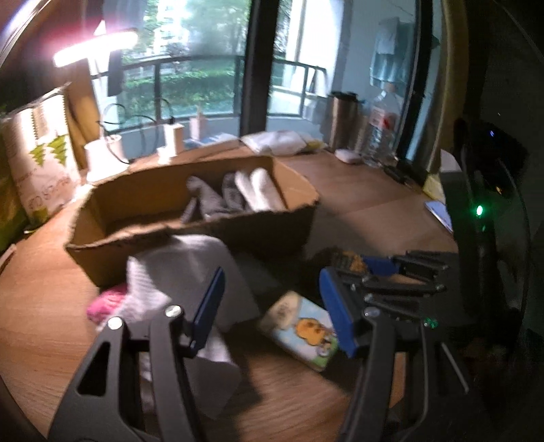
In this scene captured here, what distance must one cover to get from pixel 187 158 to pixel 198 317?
1.320ft

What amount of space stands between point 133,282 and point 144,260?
0.023 meters

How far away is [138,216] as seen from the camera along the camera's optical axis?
0.251m

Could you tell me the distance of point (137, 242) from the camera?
14.1 centimetres

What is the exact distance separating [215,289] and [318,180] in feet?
1.104

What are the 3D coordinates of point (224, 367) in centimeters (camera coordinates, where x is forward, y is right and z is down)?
(11.5, -3.2, 10.2)

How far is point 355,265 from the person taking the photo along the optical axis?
7.46 inches

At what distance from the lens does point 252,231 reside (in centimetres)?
18.7

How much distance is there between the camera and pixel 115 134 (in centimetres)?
36.5

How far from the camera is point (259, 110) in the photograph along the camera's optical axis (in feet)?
1.842

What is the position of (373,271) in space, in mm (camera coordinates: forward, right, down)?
(186, 103, 52)

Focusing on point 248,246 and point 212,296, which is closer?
point 212,296

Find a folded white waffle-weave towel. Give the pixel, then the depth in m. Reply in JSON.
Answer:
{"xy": [190, 265], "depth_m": 0.137}

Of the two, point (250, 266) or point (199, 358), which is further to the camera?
point (250, 266)

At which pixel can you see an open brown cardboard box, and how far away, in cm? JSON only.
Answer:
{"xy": [163, 201], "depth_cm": 25.8}

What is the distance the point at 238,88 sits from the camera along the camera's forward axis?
0.547m

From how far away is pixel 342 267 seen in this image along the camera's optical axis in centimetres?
18.6

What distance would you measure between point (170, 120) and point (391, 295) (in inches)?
18.07

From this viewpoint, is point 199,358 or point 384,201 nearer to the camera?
point 199,358
